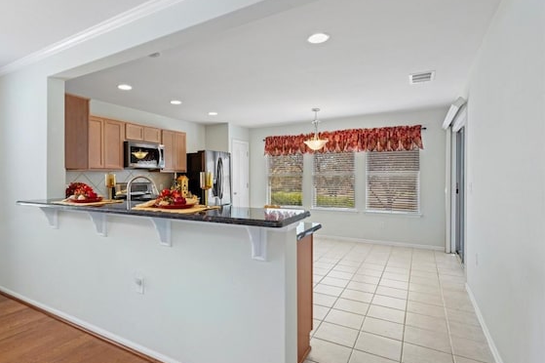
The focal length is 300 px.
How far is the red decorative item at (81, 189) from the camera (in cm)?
258.0
